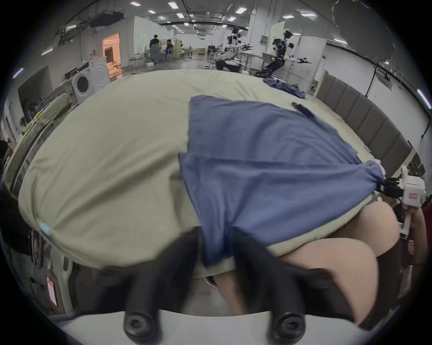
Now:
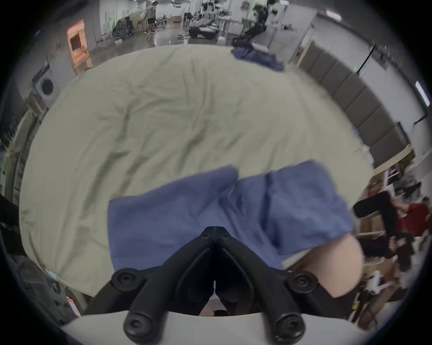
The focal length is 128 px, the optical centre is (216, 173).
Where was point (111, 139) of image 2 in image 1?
[166, 103]
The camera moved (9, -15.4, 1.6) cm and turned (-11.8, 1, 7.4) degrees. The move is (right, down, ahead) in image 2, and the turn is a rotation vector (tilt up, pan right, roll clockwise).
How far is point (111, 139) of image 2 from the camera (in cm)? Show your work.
Match in image 1: (166, 103)
Lens distortion: too large to triangulate
Depth ≈ 24.7 cm
